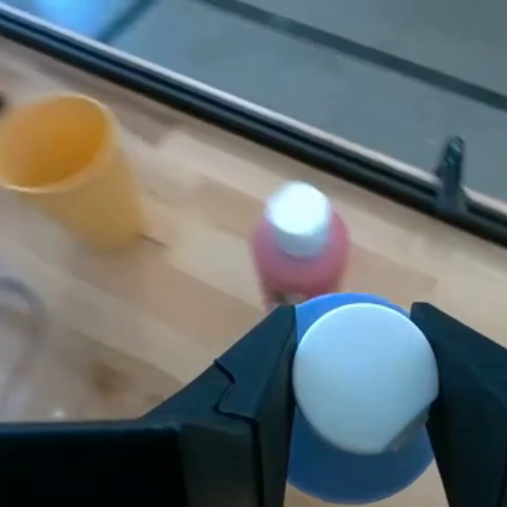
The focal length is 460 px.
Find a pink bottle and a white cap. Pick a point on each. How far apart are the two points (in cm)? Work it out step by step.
Pink bottle: pixel (302, 231), depth ≈ 20.1 cm
White cap: pixel (365, 373), depth ≈ 8.2 cm
Offset across the image ≈ 3.4 cm
Depth offset = 20.1 - 8.2 = 11.9 cm
Distance = √(offset across the image² + depth offset²) = √(3.4² + 11.9²) = 12.4 cm
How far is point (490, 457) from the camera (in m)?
0.07
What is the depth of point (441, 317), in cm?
9.8
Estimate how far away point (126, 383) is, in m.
0.33
